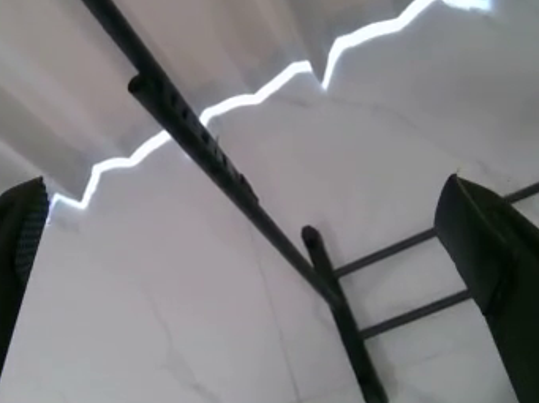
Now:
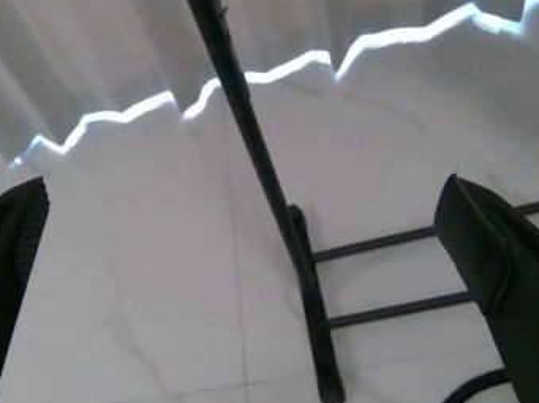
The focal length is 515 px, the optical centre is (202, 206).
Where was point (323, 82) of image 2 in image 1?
[311, 93]
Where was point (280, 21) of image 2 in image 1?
[257, 44]
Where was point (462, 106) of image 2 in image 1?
[445, 96]
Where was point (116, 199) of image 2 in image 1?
[143, 244]
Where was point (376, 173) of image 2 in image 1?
[377, 178]
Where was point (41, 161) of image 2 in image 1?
[67, 217]
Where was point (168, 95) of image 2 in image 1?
[165, 132]
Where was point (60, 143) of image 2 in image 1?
[79, 198]
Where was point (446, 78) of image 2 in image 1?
[425, 68]
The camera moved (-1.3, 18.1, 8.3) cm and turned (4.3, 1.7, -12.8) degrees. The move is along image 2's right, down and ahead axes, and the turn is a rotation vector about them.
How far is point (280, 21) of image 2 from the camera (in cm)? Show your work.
Same point in image 1: (257, 44)
Lens distortion: small
With the camera's turn undone = (257, 44) rotated by (-4.3, -1.7, 12.8) degrees = (270, 100)
Parallax in y = 100 - 21 = 79 px
Pixels from centre = 100 - 206 = -106 px
Depth = (focal length * move down - pixels from centre * move ahead) / parallax = (515 * 18.1 - (-106) * 8.3) / 79 = (9321.5 - (-879.8)) / 79 = 10201.3 / 79 = 129.1 cm
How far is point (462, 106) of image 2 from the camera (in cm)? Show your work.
Same point in image 1: (445, 96)
Lens distortion: small
With the camera's turn undone = (445, 96) rotated by (-4.3, -1.7, 12.8) degrees = (438, 190)
Parallax in y = 190 - 106 = 84 px
Pixels from centre = 190 - 206 = -16 px
Depth = (focal length * move down - pixels from centre * move ahead) / parallax = (515 * 18.1 - (-16) * 8.3) / 84 = (9321.5 - (-132.8)) / 84 = 9454.3 / 84 = 112.6 cm
